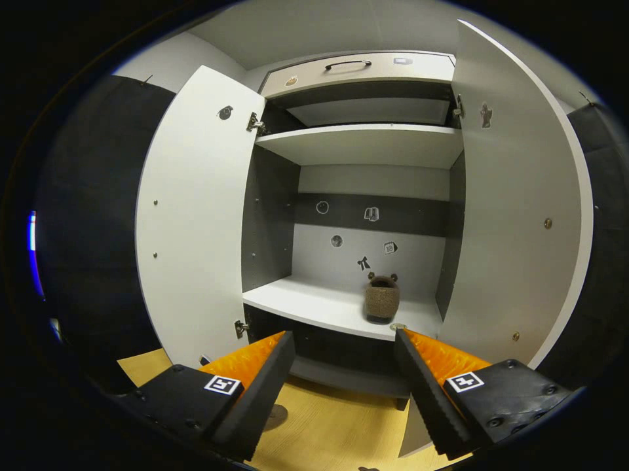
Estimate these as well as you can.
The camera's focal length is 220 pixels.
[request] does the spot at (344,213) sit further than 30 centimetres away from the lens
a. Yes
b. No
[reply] a.
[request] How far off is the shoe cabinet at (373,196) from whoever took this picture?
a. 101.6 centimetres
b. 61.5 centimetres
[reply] b.
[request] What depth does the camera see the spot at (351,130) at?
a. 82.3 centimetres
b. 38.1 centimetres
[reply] b.
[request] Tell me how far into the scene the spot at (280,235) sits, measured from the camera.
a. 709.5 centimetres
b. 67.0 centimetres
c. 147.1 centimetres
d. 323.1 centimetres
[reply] b.
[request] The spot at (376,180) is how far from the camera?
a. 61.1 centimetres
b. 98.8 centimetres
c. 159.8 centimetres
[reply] a.
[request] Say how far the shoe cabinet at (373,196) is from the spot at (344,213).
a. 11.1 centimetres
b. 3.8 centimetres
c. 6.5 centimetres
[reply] a.
